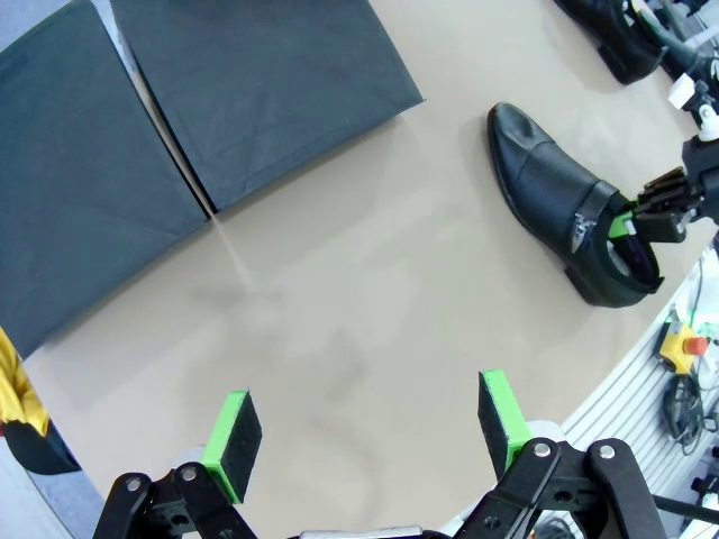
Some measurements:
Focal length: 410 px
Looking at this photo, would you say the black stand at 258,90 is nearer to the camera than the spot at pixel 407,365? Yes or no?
Yes

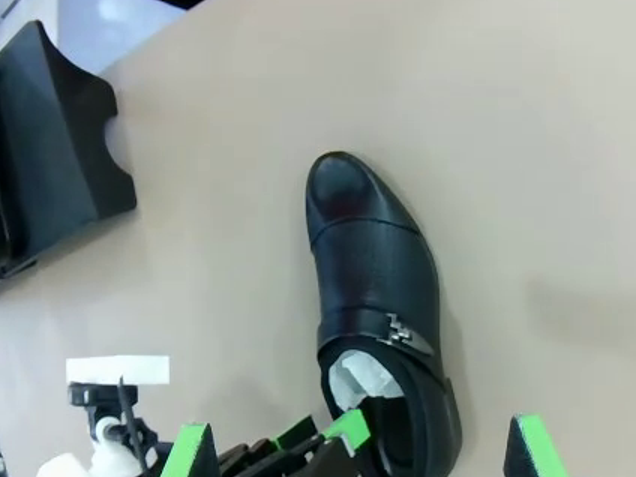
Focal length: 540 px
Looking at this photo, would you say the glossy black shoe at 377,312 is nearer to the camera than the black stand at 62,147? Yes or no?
Yes

